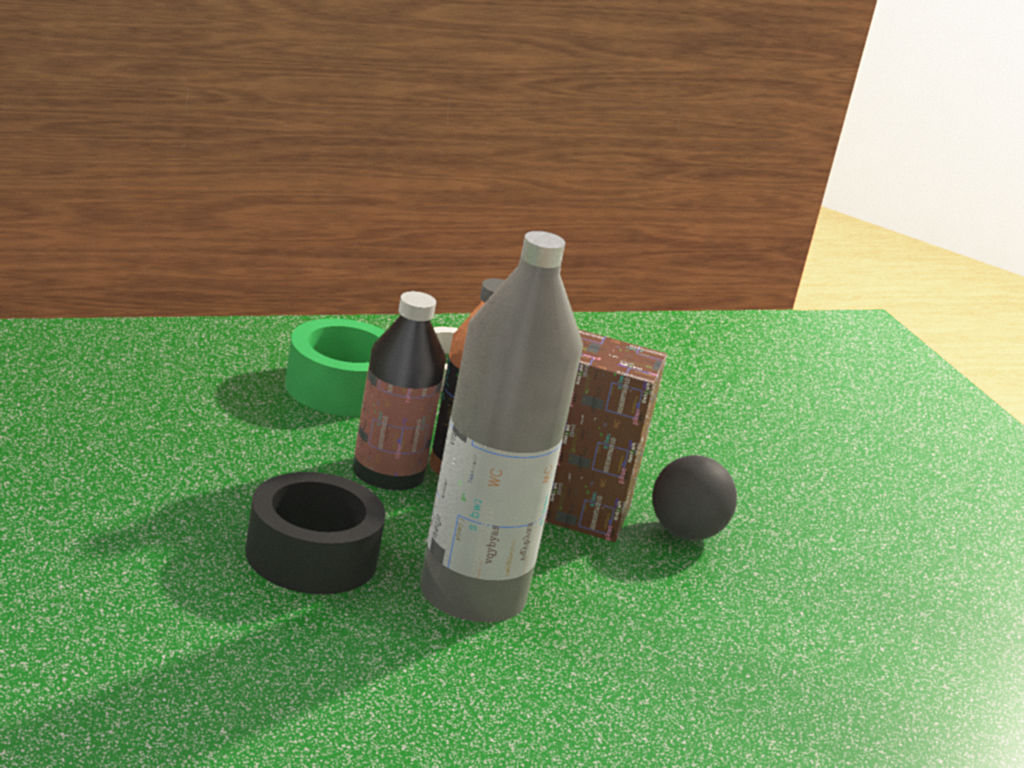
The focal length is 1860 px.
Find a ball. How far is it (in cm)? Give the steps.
Location: (694, 497)
Endpoints: (652, 497), (736, 497)
Apparent size = 736 - 652 = 84 px
Real size ≈ 7.2 cm
Depth = focal length * real size / apparent size = 1860 * 7.2 / 84 = 159.4 cm
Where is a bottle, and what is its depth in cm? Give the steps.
Location: (503, 441)
Endpoints: (463, 618), (547, 233)
Apparent size = sqrt((547 - 463)^2 + (618 - 233)^2) = 394 px
Real size ≈ 31.6 cm
Depth = focal length * real size / apparent size = 1860 * 31.6 / 394 = 149.2 cm
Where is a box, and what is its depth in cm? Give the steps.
Location: (604, 435)
Endpoints: (577, 530), (623, 341)
Apparent size = sqrt((623 - 577)^2 + (530 - 341)^2) = 195 px
Real size ≈ 17.0 cm
Depth = focal length * real size / apparent size = 1860 * 17.0 / 195 = 162.2 cm
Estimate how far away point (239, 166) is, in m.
2.00
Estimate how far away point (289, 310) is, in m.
2.11
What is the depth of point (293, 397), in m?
1.74
